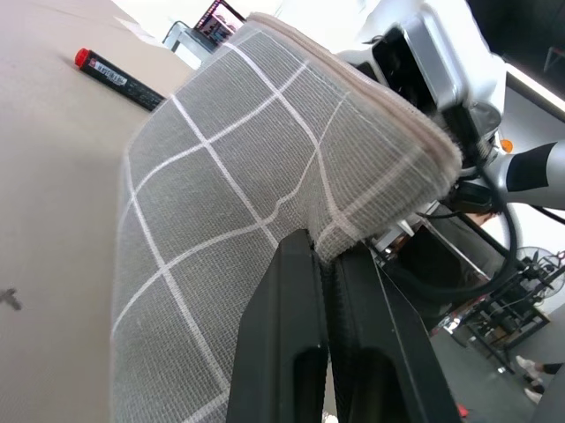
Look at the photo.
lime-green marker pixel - no lime-green marker in view
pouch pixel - (229, 220)
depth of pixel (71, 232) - 6 inches
